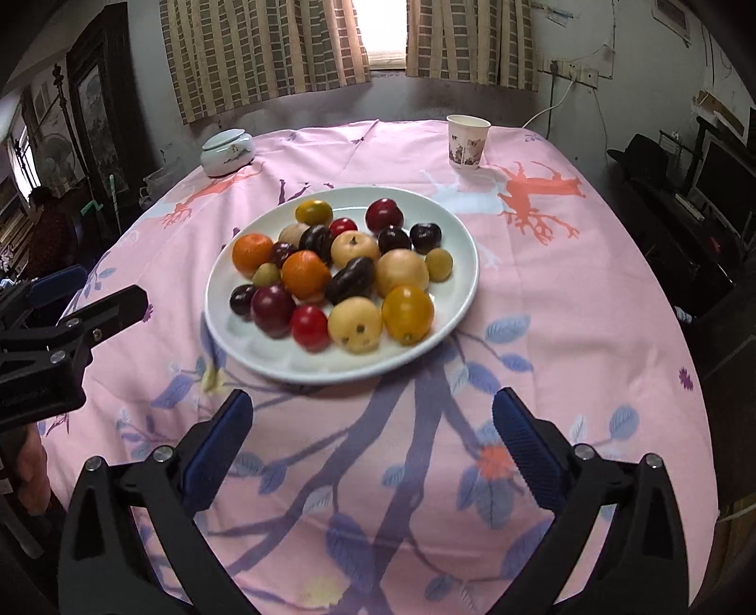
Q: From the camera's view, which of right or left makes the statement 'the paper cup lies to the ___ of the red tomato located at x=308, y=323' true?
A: right
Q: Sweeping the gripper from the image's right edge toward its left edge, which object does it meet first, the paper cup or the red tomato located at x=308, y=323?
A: the paper cup
